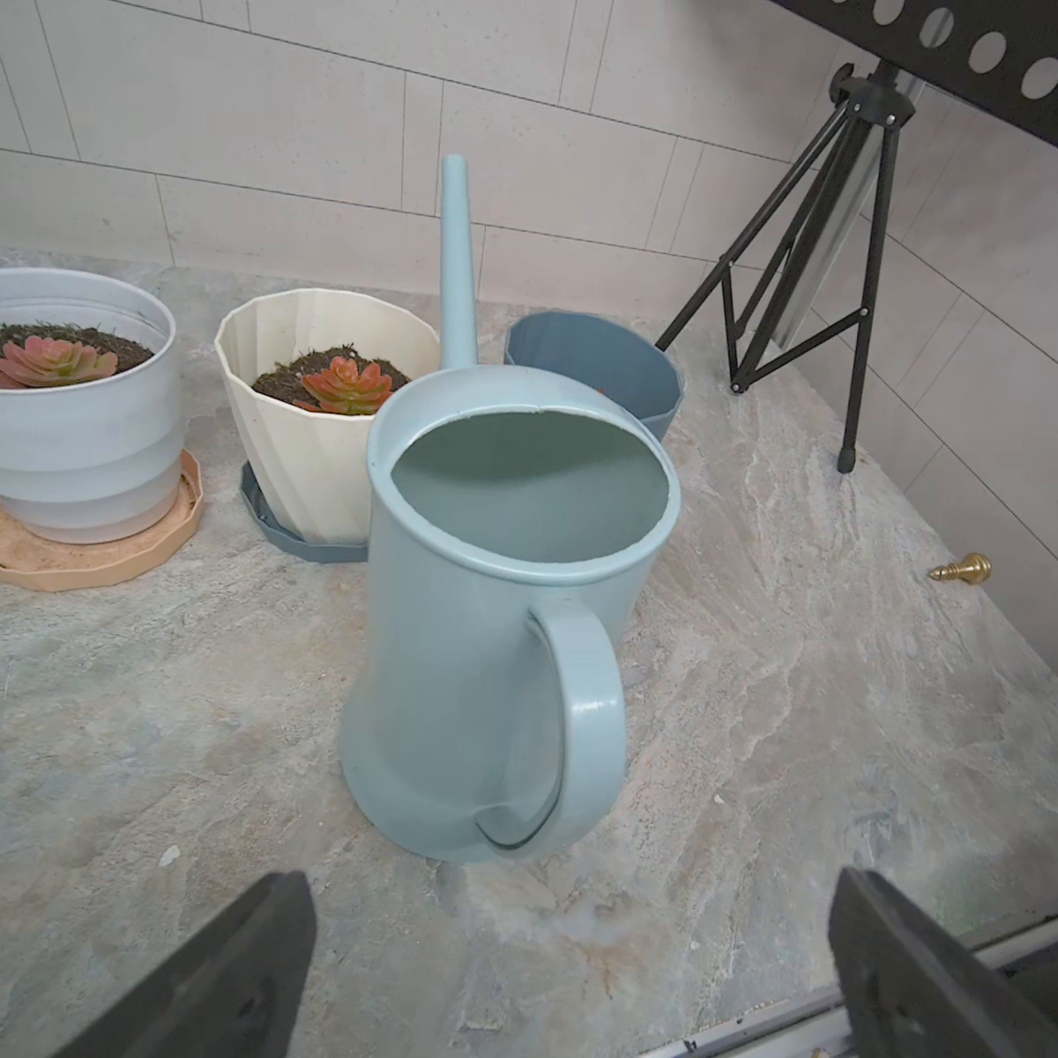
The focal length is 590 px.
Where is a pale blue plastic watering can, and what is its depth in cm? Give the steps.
Pixel: (525, 600)
Endpoints: (373, 492), (657, 550)
Span in pixels = sqrt((657 - 373)^2 + (550 - 492)^2) = 290 px
Actual span: about 9.2 cm
Distance = focal length * actual span / span in pixels = 590 * 9.2 / 290 = 18.7 cm
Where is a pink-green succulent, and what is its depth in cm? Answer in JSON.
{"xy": [48, 361], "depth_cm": 32.7}
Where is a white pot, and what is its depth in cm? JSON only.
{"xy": [72, 453], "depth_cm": 31.2}
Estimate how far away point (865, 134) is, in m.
0.544
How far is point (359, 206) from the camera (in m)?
0.647
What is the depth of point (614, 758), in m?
0.165
